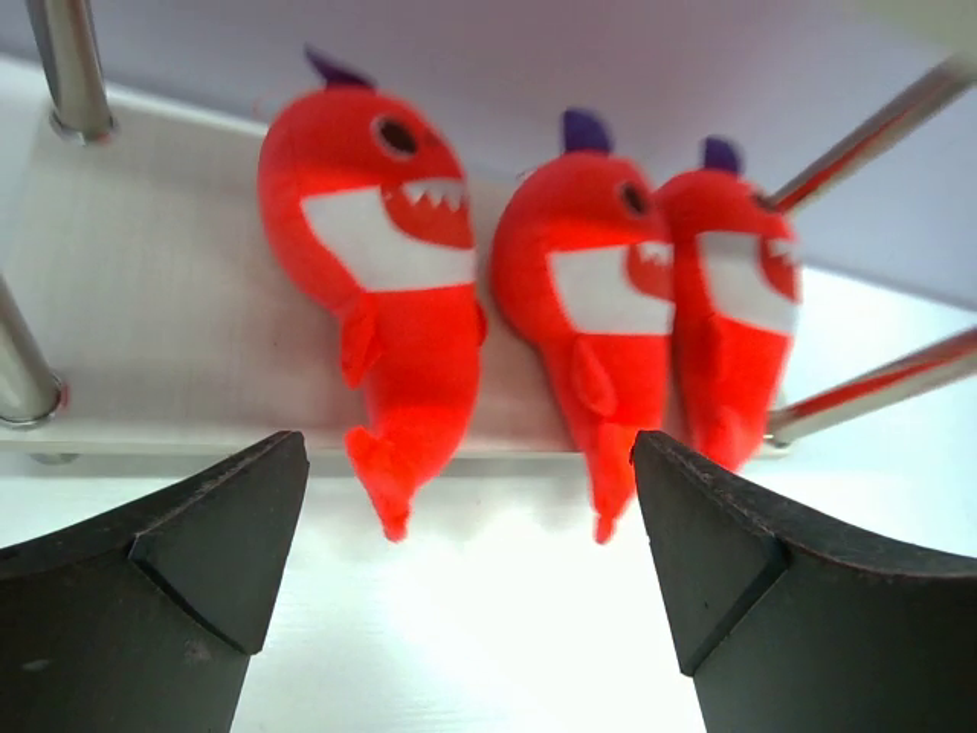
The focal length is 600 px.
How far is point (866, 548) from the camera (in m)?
0.073
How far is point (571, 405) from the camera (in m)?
0.334
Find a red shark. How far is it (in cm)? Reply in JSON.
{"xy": [361, 182], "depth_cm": 25.9}
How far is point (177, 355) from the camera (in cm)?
29.0
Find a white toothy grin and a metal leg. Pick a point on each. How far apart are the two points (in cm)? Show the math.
White toothy grin: pixel (438, 191), depth ~ 28.5 cm
Metal leg: pixel (83, 121), depth ~ 30.3 cm
Difference in the image plane ~ 18.9 cm
Depth difference = 30.3 - 28.5 = 1.8 cm
Straight-line distance = sqrt(difference in the image plane**2 + depth difference**2) = sqrt(18.9**2 + 1.8**2) = 19.0 cm
